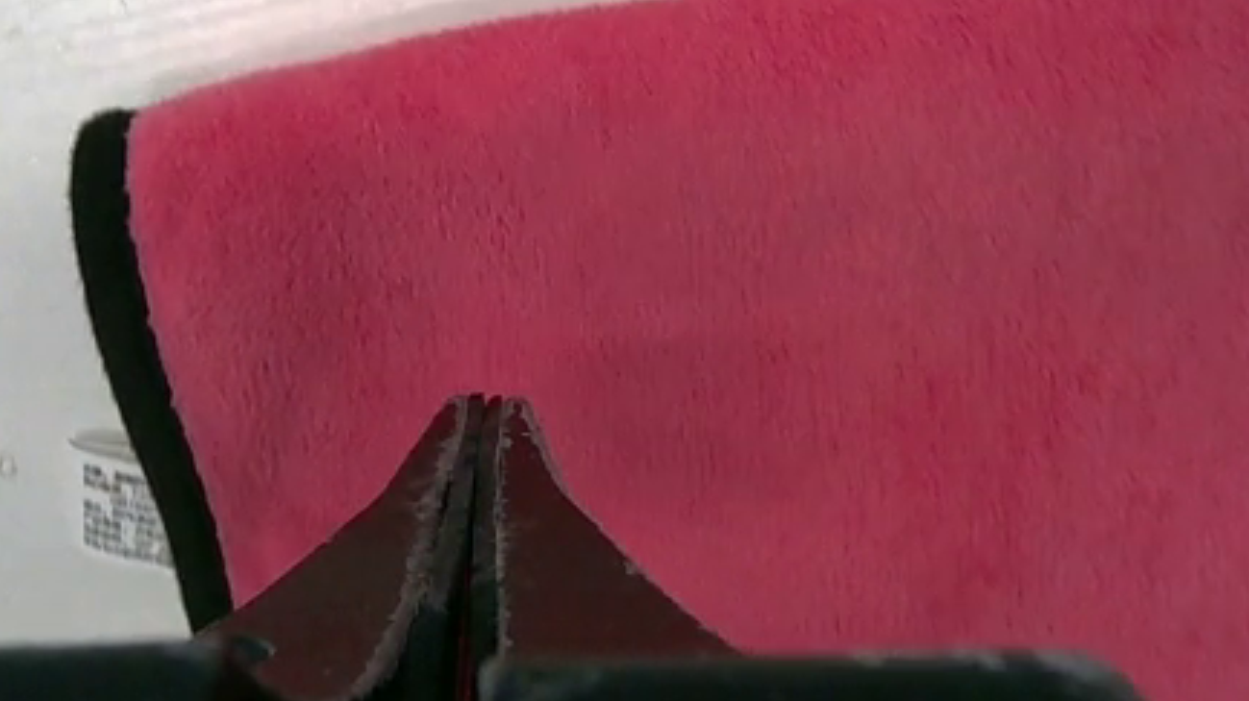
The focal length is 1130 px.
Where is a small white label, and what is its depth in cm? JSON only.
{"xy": [119, 526], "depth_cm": 20.3}
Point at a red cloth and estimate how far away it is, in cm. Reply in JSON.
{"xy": [990, 301], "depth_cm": 17.6}
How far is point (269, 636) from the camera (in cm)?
7.5
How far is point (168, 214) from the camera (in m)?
0.173
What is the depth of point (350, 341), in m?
0.180
